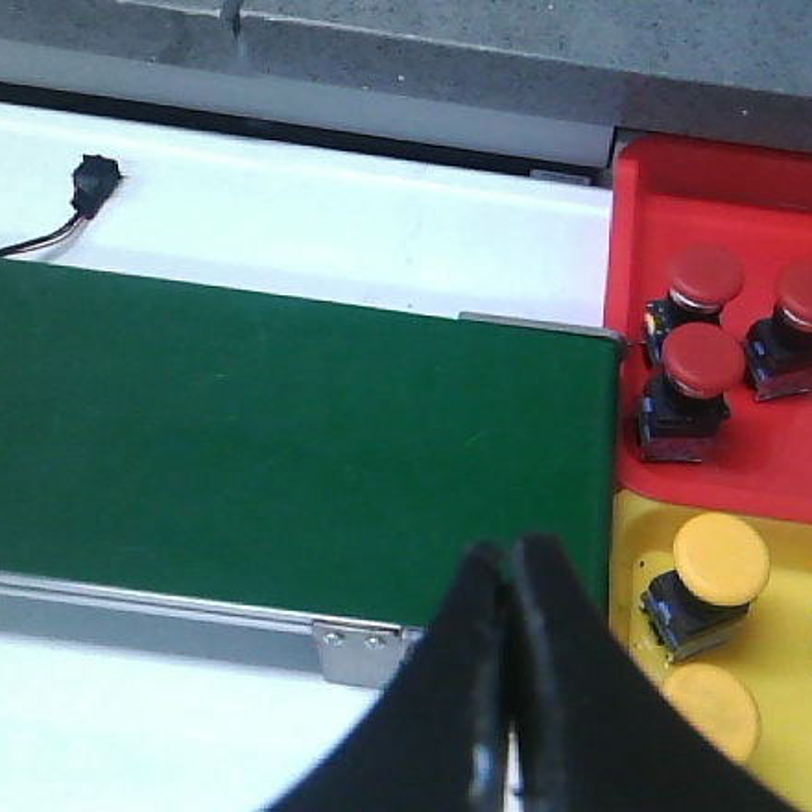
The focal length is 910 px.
<question>Is the round red button at pixel (700, 355) narrow enough to grasp if the fingers open to 2.1 centimetres? Reply YES or NO.</question>
<answer>NO</answer>
<question>Must the round red button at pixel (700, 355) go left or right to be in the horizontal centre of the picture?</question>
<answer>left</answer>
